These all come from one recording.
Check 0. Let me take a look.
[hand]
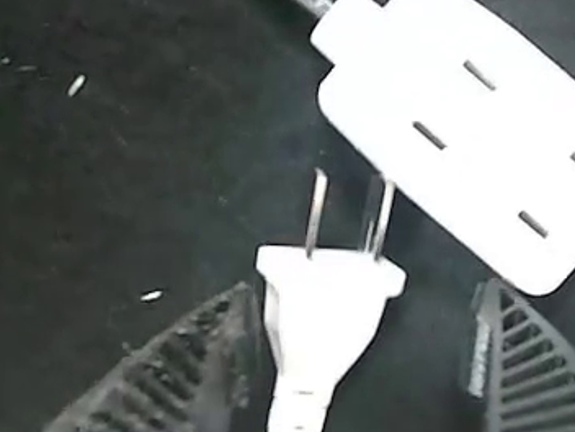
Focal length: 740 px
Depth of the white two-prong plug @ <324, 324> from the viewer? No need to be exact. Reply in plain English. The white two-prong plug @ <324, 324> sits 12 cm from the camera.
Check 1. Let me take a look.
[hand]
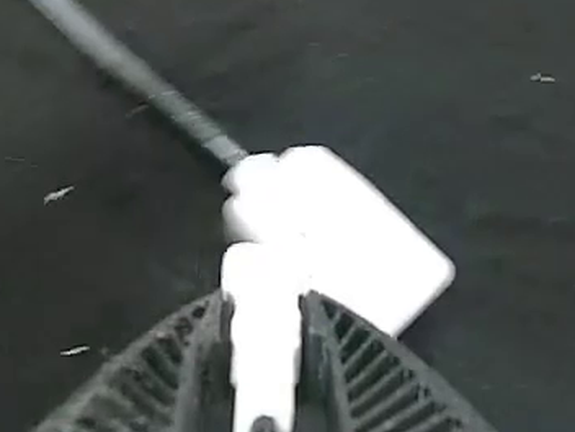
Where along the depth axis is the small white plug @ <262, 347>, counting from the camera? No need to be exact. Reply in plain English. The small white plug @ <262, 347> appears at a camera distance of 12 cm.
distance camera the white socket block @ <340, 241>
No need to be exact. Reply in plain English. Relative to the camera, the white socket block @ <340, 241> sits at a depth of 17 cm.
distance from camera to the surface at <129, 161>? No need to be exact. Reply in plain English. Relative to the camera, the surface at <129, 161> sits at a depth of 20 cm.
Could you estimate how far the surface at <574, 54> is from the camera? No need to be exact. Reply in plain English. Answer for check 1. From where the picture was taken, the surface at <574, 54> is about 22 cm away.
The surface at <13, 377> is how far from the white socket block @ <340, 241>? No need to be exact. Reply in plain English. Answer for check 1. The straight-line distance between the white socket block @ <340, 241> and the surface at <13, 377> is 8 cm.
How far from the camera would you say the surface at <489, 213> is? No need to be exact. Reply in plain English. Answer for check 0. The photo places the surface at <489, 213> at a depth of 11 cm.
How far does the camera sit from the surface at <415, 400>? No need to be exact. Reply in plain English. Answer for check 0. The surface at <415, 400> appears at a camera distance of 14 cm.
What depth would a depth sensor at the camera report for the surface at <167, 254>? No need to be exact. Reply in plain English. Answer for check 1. Measured from the camera, the surface at <167, 254> is 19 cm away.
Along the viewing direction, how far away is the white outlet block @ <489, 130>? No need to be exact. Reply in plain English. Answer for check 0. Seen from the camera, the white outlet block @ <489, 130> lies at a depth of 11 cm.
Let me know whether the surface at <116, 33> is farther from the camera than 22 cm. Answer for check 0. No
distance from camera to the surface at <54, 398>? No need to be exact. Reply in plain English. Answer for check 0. The z-distance from the camera to the surface at <54, 398> is 14 cm.
